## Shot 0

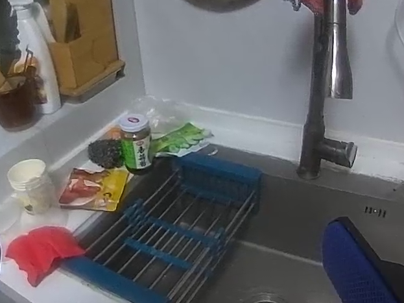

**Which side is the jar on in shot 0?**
Left.

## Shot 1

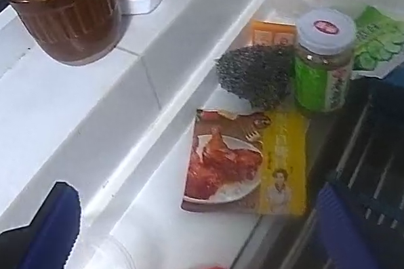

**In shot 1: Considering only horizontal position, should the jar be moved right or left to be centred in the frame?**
Left.

